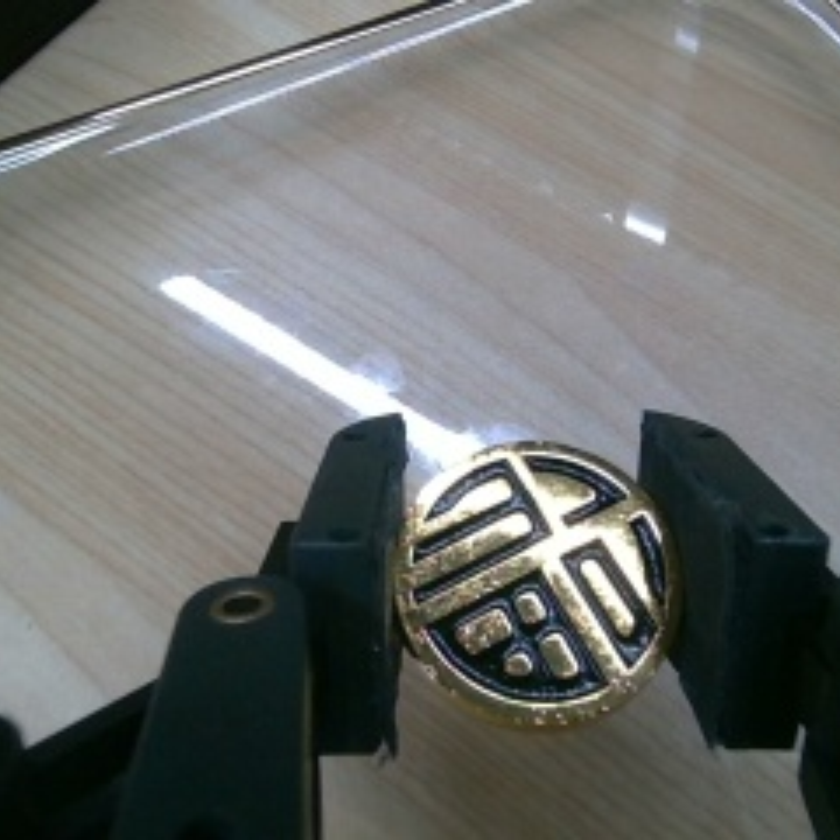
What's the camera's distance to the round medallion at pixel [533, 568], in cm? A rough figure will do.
About 8 cm.
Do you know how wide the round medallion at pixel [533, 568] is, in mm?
About 31 mm, judging by the image.
